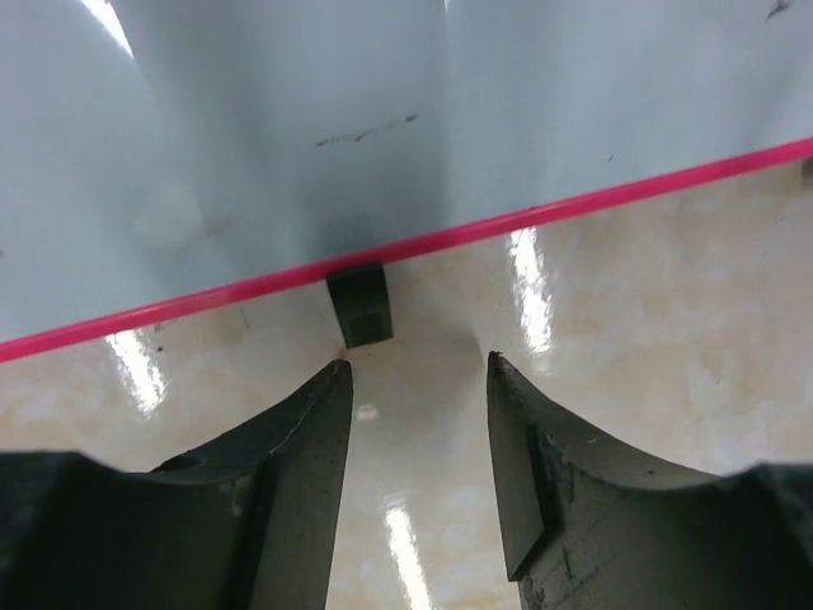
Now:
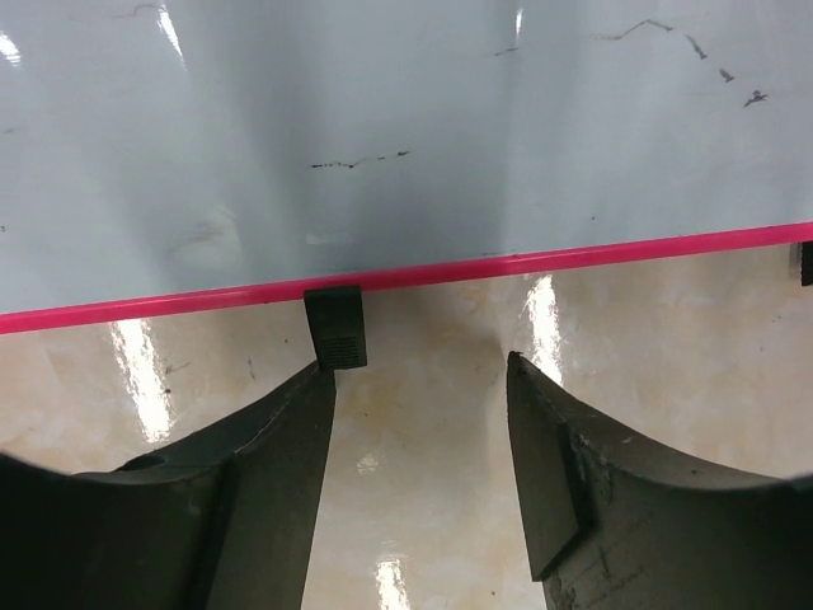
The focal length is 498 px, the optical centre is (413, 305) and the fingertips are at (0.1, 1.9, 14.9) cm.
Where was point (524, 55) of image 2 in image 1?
out of view
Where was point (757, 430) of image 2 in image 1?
[760, 334]
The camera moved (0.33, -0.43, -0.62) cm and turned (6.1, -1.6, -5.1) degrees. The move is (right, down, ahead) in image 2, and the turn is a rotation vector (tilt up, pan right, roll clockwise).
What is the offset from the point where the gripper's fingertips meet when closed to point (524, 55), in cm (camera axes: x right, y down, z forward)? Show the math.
Match in image 1: out of view, so can't triangulate
Estimated depth ≈ 13.6 cm
Right of the camera = (x − centre x) × depth / focal length = (524 − 413) × 13.6 / 498 = 3.0 cm
Down from the camera = (y − centre y) × depth / focal length = (55 − 305) × 13.6 / 498 = -6.8 cm
From the fingertips = (right, down, depth) − fingertips = (3.0, -6.8, 13.6) − (0.1, 1.9, 14.9) = (2.9, -8.7, -1.3) cm
Would closing now pinch that exact spot? no
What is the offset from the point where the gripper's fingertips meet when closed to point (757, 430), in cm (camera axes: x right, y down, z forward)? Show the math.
Match in image 1: (760, 334)
Lens distortion: small
Without the rotation = (760, 334) rotated by (-6.1, 1.6, 5.1) degrees = (780, 422)
Shift in x = 780 − 757 = 23 px
Pixels from centre = 780 − 413 = 367 px
Depth = (focal length × move right − pixels from centre × move ahead) / shift = (498 × 0.33 − 367 × (-0.62)) / 23 = (164.34 − (-227.54)) / 23 = 391.88 / 23 = 17.0 cm
Right of the camera ≈ 11.9 cm
Down from the camera ≈ 4.3 cm
From the fingertips = (right, down, depth) − fingertips = (11.9, 4.3, 17.0) − (0.1, 1.9, 14.9) = (11.8, 2.4, 2.1) cm
Would closing now pinch that exact spot? no
